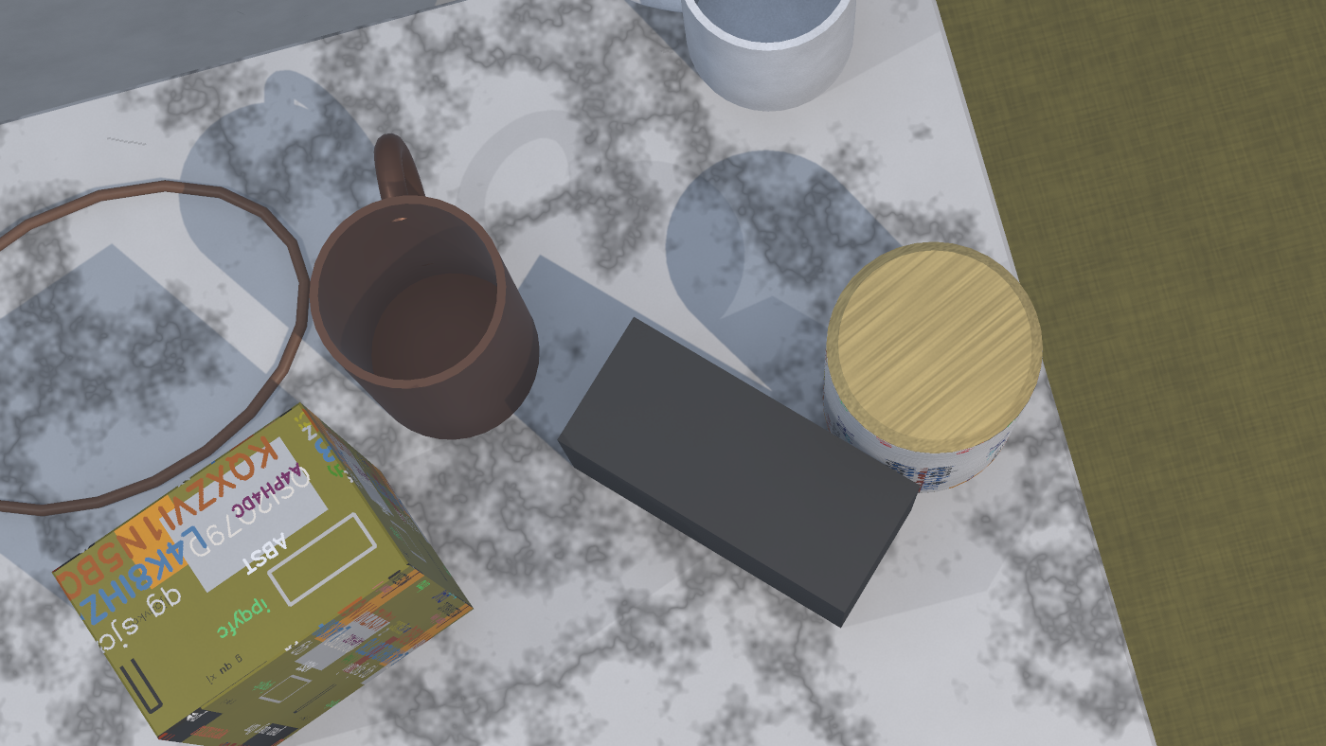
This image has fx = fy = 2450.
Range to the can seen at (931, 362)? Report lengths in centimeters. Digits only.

83.5

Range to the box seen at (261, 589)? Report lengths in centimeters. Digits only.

78.2

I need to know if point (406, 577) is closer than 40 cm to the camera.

No.

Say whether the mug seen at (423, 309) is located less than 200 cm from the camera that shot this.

Yes.

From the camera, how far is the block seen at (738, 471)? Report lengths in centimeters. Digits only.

87.3

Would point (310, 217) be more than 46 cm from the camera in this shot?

Yes.

